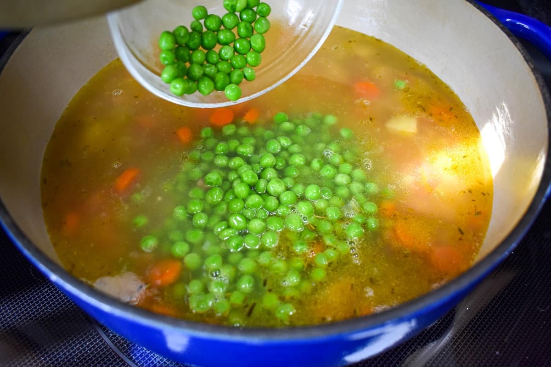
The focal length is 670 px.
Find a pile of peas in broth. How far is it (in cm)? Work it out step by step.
Pixel: (266, 214)
Opposite edges: (175, 289), (355, 140)
Size in the image = √((355 - 175)² + (289 - 140)²) = 234 px
Physical size ≈ 11.2 cm
Depth = focal length × physical size / size in the image = 670 × 11.2 / 234 = 32.1 cm
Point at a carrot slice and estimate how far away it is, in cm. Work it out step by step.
Pixel: (164, 272)
Opposite edges: (148, 279), (181, 264)
Size in the image = √((181 - 148)² + (279 - 264)²) = 36 px
Physical size ≈ 1.6 cm
Depth = focal length × physical size / size in the image = 670 × 1.6 / 36 = 29.8 cm
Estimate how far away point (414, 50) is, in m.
0.39
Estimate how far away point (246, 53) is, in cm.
33.7
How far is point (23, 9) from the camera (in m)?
0.22
